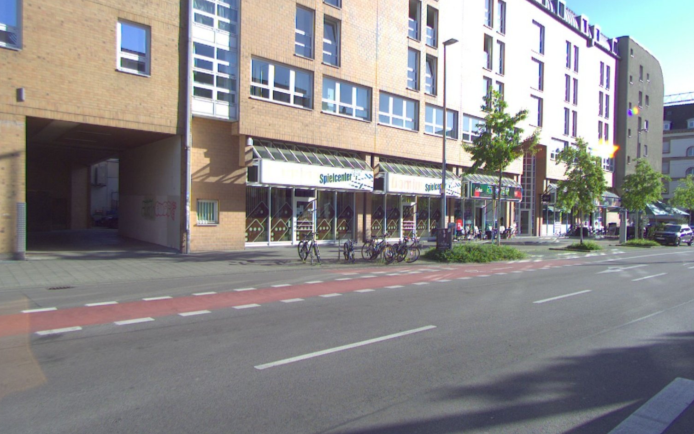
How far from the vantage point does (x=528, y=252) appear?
2292cm

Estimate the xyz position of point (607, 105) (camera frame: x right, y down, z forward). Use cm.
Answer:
(2531, -1043, 4559)

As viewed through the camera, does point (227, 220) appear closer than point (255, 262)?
No

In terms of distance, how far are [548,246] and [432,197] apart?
7.12m

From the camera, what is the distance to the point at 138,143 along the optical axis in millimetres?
20467

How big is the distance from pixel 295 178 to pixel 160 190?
5684 millimetres

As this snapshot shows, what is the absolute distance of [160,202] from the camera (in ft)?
61.4

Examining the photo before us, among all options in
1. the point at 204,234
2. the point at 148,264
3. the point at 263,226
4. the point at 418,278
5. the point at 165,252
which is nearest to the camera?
the point at 418,278

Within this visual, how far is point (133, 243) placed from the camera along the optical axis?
18633 millimetres

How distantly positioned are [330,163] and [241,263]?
26.6 ft

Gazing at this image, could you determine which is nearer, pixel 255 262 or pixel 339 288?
pixel 339 288

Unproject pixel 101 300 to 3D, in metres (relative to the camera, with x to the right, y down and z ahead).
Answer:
(-4.57, 1.49, 8.35)

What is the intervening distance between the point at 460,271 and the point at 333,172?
920cm

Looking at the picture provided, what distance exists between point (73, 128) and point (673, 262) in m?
23.3

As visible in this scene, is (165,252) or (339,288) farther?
(165,252)

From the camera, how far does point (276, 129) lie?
1989 cm

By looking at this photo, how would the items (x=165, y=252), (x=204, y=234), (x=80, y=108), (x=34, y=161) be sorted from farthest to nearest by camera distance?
(x=34, y=161)
(x=204, y=234)
(x=165, y=252)
(x=80, y=108)

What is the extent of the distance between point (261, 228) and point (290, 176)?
2.70m

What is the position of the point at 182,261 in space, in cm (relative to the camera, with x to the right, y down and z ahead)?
(-532, 139, 1456)

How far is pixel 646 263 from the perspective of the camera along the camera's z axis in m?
17.6

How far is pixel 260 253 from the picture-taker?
17665 millimetres

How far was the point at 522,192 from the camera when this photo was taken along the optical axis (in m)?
33.5

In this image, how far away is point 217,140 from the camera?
18.7 meters
